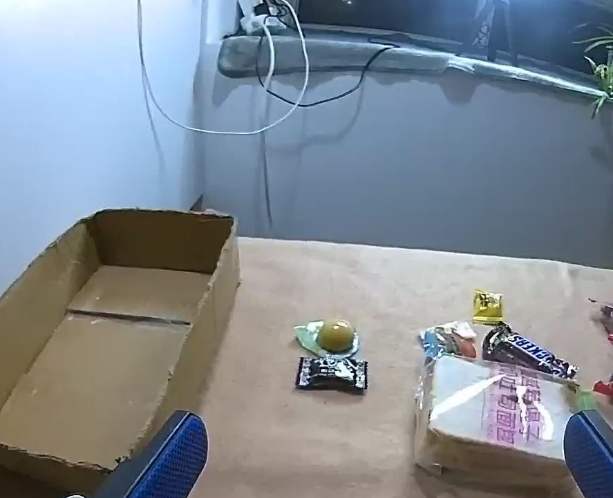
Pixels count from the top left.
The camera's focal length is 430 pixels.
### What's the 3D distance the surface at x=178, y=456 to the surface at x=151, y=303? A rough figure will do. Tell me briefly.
That's roughly 286 millimetres.

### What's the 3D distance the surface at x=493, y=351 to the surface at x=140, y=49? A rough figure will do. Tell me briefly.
That's roughly 576 millimetres.

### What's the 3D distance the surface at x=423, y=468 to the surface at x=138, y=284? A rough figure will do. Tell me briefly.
That's roughly 294 millimetres.

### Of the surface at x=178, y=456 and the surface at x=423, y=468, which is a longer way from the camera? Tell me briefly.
Farther: the surface at x=423, y=468

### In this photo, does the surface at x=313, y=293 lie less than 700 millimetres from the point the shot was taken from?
Yes

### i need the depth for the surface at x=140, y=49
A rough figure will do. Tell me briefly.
That's 524 millimetres.

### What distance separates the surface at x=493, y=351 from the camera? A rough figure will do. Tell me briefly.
I'd estimate 305 millimetres.

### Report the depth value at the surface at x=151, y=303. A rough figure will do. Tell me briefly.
357 millimetres.

